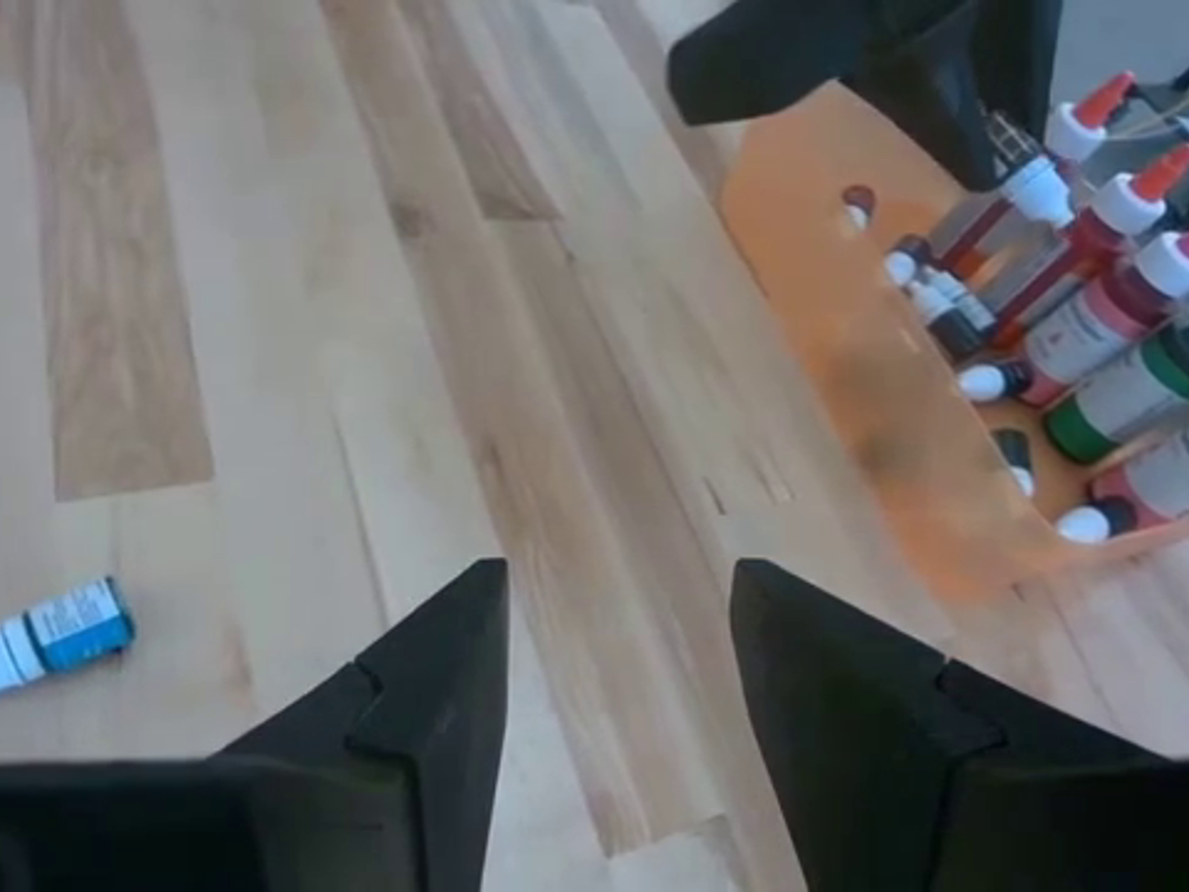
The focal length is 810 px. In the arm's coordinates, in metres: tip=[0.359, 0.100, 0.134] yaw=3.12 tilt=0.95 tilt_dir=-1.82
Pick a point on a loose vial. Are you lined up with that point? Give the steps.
Loose vial: at (26, 647)
Going straight down, the gripper lands at: (421, 782)
Error right in the picture ≈ -0.109 m
Error up in the picture ≈ 0.024 m
Picture right, in the arm's axes = (cos(yaw), sin(yaw)) = (cos(3.12), sin(3.12)) = (-1.000, 0.022)
Picture up, in the arm's axes = (-sin(yaw), cos(yaw)) = (-0.022, -1.000)
Move = error right × picture right + error up × picture up = -0.109 × (-1.000, 0.022) + 0.024 × (-0.022, -1.000) = (0.108, -0.026) m
New position = tip + move = (0.359, 0.100) + (0.108, -0.026) = (0.467, 0.074) m
Distance to move = √(0.108² + (-0.026)²) = 0.111 m
Lined up (within 0.02 m)? 0.111 ≥ 0.02, so no
